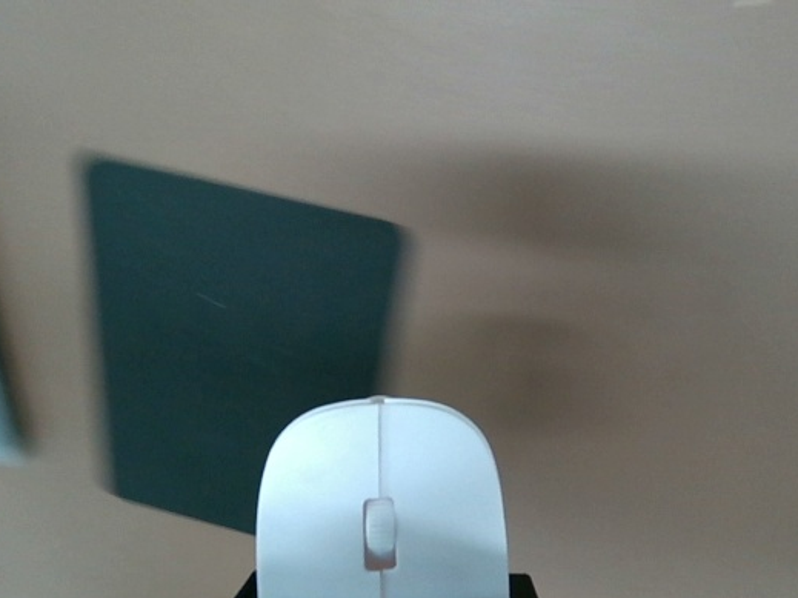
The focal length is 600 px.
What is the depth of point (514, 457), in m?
0.320
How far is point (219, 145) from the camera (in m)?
0.268
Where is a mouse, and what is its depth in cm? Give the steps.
Position in the image: (383, 541)
Endpoints: (257, 569), (506, 566)
Span in pixels = √((506 - 257)² + (569 - 566)²) = 249 px
True span ≈ 5.9 cm
Distance = focal length · true span / span in pixels = 600 · 5.9 / 249 = 14.2 cm
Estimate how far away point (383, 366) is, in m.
0.306
